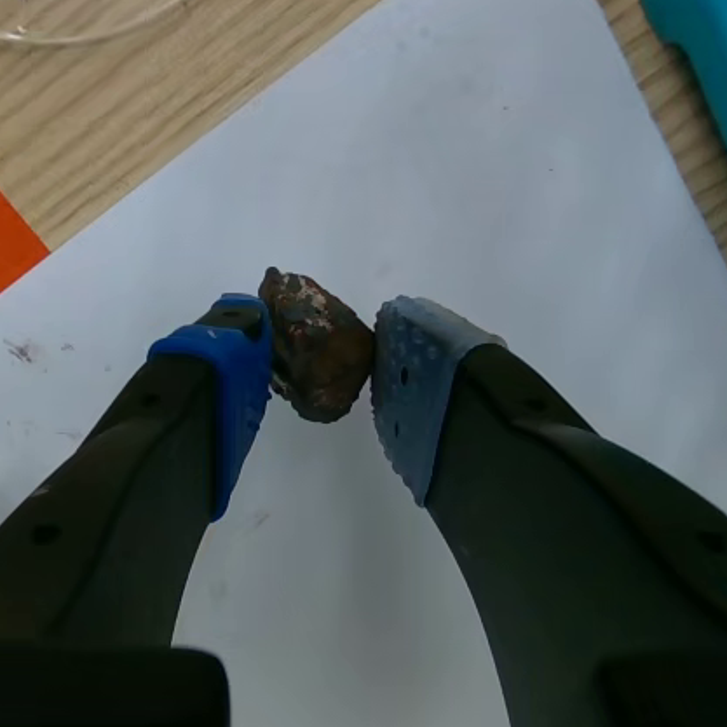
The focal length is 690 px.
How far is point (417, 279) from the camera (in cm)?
14.7
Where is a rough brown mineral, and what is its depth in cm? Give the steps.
Pixel: (321, 344)
Endpoints: (310, 278), (333, 421)
Apparent size = sqrt((333 - 310)**2 + (421 - 278)**2) = 145 px
Actual size ~ 3.1 cm
Distance from the camera = focal length * actual size / apparent size = 690 * 3.1 / 145 = 14.8 cm
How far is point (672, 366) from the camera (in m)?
0.16
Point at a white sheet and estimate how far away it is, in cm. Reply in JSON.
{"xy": [464, 156], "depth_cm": 14.2}
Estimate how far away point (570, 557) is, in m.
0.09
